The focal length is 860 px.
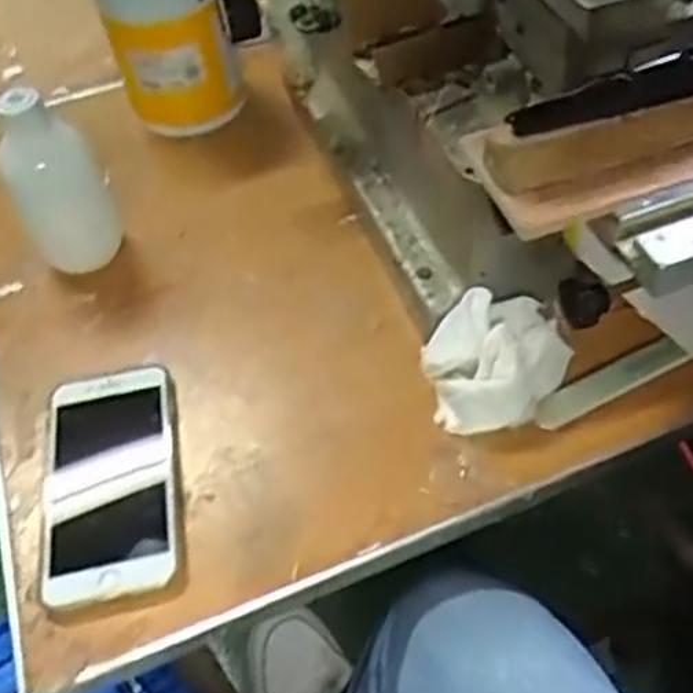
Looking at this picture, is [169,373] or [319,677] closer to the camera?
[169,373]

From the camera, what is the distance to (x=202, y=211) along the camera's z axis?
707 mm

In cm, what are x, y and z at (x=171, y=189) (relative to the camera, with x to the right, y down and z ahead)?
(-14.6, -13.2, 73.0)

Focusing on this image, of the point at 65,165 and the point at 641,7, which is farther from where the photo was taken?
the point at 65,165

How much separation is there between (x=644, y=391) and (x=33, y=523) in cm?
38.9

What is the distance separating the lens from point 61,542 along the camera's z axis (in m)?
0.528

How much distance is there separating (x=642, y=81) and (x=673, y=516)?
944 millimetres

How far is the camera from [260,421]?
580 mm

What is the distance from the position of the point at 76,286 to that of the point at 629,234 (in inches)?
17.47

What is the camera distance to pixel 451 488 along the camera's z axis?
1.758 ft

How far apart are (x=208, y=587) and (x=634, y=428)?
0.924ft

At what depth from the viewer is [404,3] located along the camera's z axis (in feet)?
1.901

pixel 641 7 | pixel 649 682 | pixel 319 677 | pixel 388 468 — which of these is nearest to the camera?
pixel 641 7

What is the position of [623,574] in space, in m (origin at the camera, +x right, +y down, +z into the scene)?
(0.376, 0.308, 1.170)

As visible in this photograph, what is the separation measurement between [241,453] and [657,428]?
26.9 cm

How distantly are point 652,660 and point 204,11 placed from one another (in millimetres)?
950

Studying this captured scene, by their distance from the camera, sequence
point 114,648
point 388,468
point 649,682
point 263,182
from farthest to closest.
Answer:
point 649,682 → point 263,182 → point 388,468 → point 114,648

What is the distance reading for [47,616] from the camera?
1.658 ft

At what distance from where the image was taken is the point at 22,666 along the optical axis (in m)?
0.492

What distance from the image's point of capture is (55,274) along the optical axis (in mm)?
674

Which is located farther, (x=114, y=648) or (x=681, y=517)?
(x=681, y=517)

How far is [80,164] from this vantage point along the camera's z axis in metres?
0.635

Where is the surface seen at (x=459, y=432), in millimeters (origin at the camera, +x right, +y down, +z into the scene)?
(72, 55, 551)
